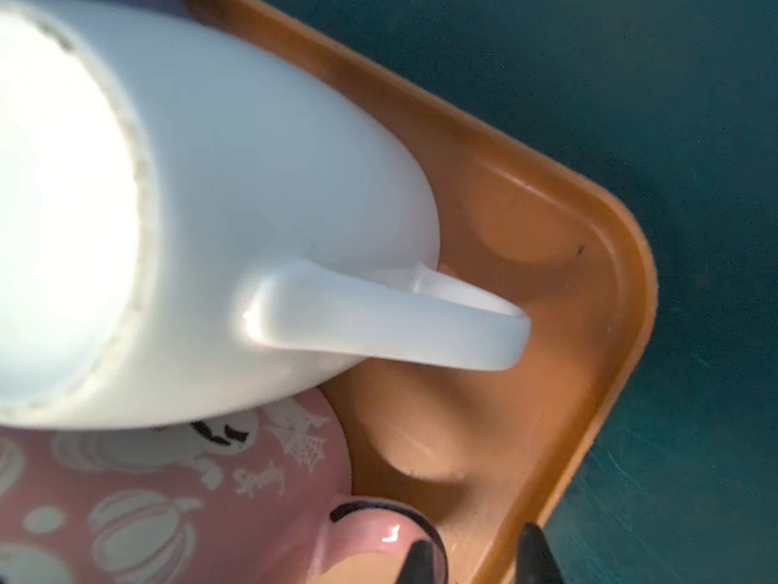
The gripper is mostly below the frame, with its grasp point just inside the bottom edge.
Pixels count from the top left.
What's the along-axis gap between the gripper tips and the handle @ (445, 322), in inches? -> 0.8 inches
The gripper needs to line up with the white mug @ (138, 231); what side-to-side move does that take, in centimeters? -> 4.0 centimeters to the left
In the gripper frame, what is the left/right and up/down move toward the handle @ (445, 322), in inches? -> 0.1 inches to the left; 1.7 inches up
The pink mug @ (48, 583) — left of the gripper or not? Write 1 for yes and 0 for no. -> 1
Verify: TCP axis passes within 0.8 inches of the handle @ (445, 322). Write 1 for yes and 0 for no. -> 0
